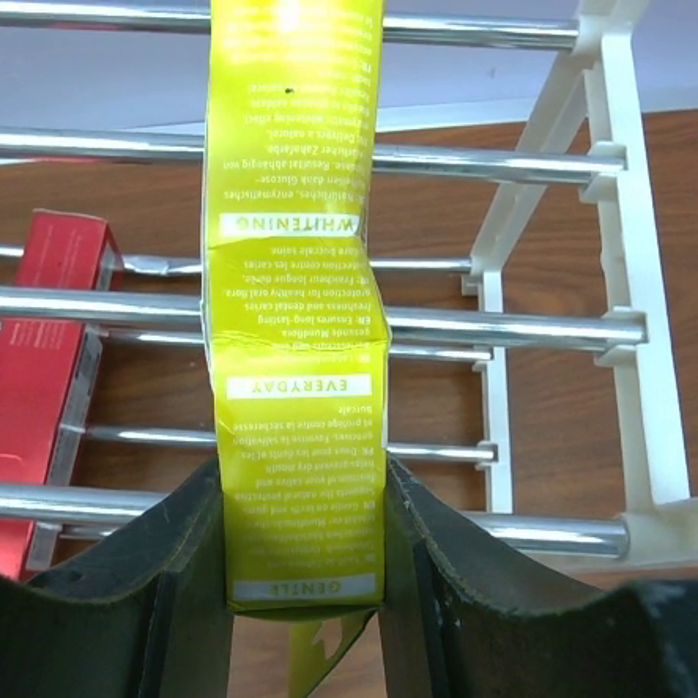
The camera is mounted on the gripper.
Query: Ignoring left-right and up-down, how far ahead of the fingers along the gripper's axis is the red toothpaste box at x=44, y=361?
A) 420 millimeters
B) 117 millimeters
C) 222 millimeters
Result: B)
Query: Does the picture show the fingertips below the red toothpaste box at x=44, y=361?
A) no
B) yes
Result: B)
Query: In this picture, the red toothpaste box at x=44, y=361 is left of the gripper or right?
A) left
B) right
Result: A)
